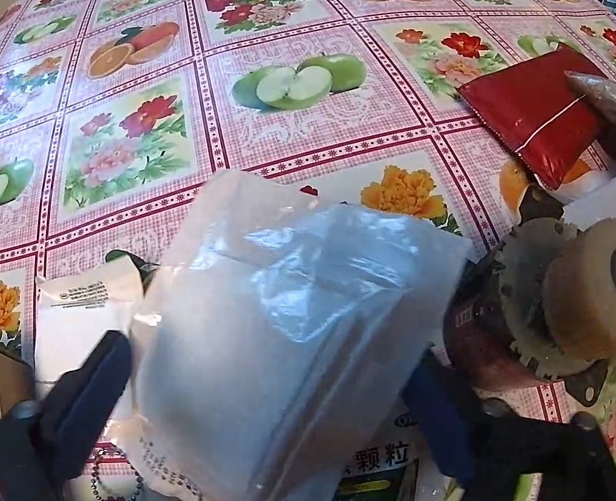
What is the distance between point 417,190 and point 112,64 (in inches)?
10.32

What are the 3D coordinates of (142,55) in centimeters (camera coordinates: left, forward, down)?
(13.3, 24.3, -16.2)

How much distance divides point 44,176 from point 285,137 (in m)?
0.17

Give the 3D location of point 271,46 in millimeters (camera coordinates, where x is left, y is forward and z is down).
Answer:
(23, 232, -148)

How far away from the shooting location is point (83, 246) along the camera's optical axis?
0.569 ft

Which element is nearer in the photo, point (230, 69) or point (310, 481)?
point (310, 481)

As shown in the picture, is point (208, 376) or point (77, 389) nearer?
point (77, 389)

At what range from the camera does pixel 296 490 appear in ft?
0.30

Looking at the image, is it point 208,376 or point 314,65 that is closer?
point 208,376

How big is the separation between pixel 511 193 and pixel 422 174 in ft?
0.18

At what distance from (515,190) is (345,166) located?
0.10 metres

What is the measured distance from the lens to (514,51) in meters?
0.23

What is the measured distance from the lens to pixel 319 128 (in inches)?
7.71

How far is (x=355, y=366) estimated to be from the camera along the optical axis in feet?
0.31

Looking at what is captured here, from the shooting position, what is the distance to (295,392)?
0.303 feet

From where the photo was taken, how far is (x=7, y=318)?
15.6cm

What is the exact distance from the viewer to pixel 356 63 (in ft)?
0.72
